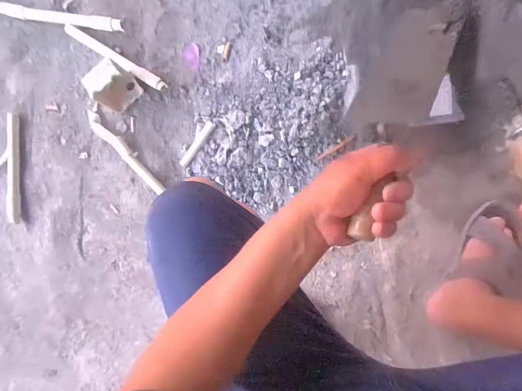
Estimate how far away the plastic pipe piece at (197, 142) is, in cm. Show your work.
Edge pixels: (212, 121), (182, 166)
True size ~ 11.6 cm
Apparent size = sqrt((212 - 182)**2 + (166 - 121)**2) = 54 px
Focal length ~ 320 px
Distance from the camera = focal length * true size / apparent size = 320 * 11.6 / 54 = 68.7 cm
